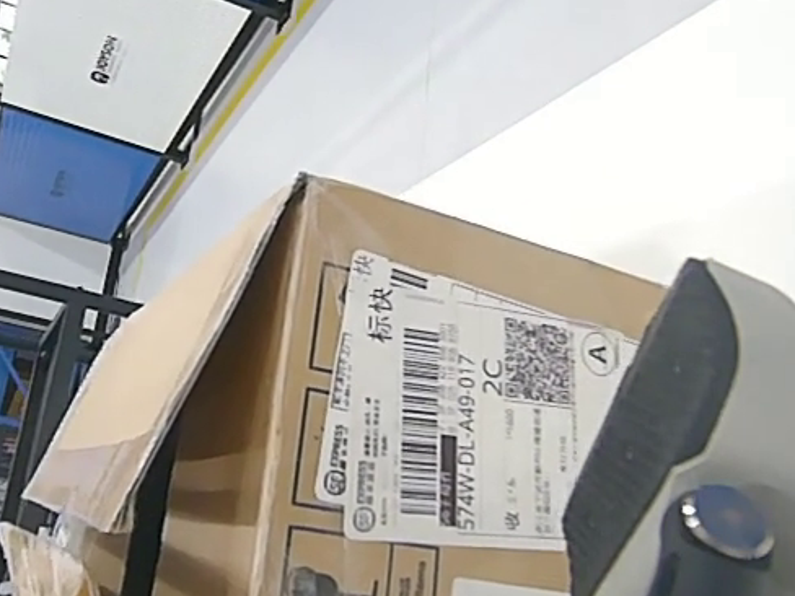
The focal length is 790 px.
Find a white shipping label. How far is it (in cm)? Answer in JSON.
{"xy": [473, 416], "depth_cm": 24.0}
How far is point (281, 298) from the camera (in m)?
0.230
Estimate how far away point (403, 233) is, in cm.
24.4
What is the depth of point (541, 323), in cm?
25.7
